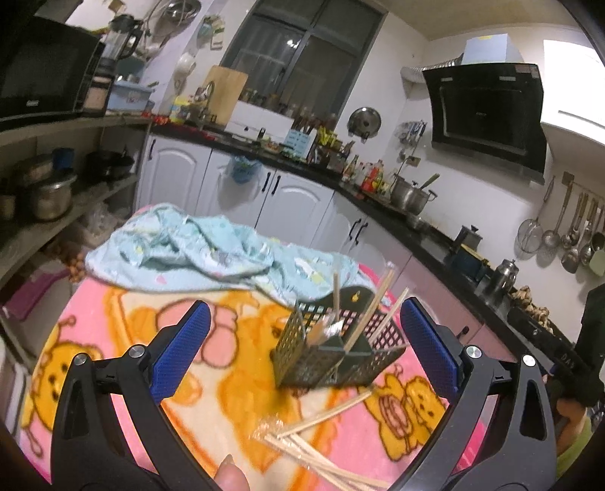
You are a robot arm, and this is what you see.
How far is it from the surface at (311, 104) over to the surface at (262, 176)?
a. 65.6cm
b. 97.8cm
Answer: b
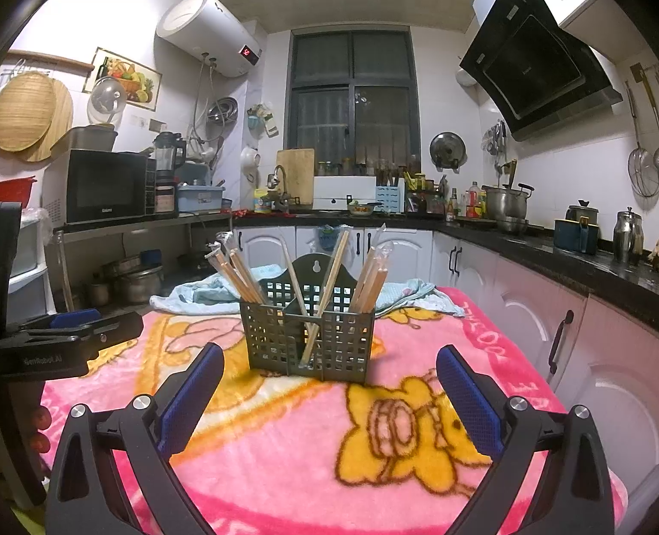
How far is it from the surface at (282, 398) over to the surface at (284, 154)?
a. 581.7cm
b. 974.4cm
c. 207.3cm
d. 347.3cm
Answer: c
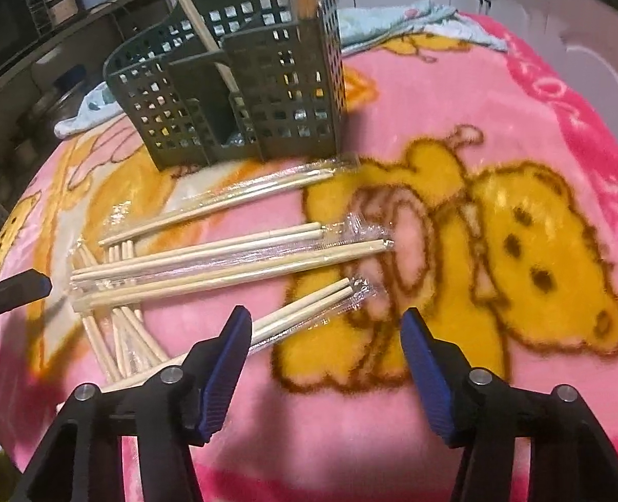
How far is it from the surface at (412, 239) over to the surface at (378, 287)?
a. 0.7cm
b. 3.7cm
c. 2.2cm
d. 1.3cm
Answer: b
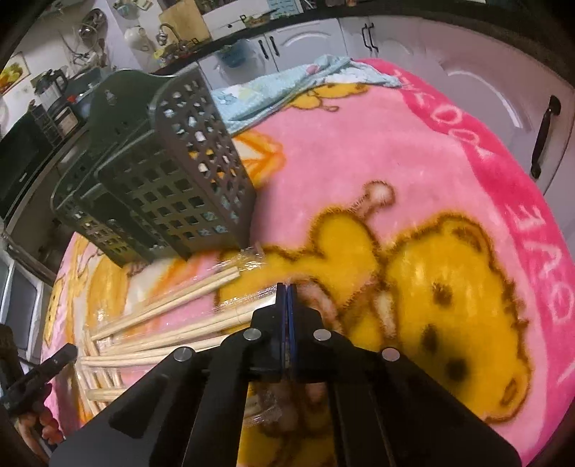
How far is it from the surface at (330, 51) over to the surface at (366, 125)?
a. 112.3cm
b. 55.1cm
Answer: a
